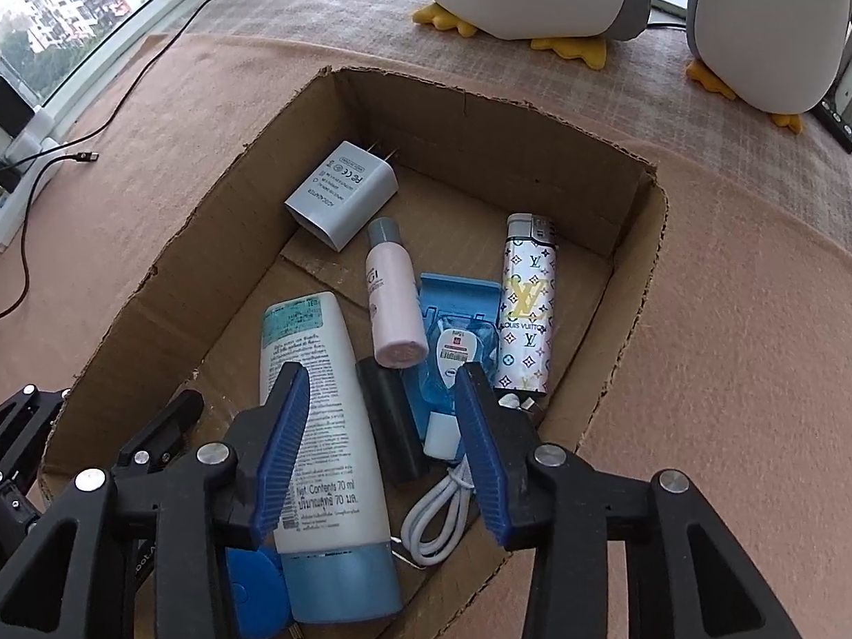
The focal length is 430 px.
- A scanner reads this picture one horizontal line at a time, beginning with the top line. Which of the black block @ column 391, row 419 or the small pink bottle @ column 391, row 311 does it reach first?
= the small pink bottle
- To push the blue cap @ column 340, row 586 toward the patterned lighter, which side of the blue cap @ column 340, row 586 does my hand go on, left or right, from the camera's view?
= left
- Turn this photo 90° to the right: does the patterned lighter end up above or below the small pink bottle @ column 391, row 311?
= below
- Imagine showing someone this image flipped left-to-right; which object would they see farther right, the blue round tag @ column 253, row 595 or the blue packet @ column 459, row 338?
= the blue round tag
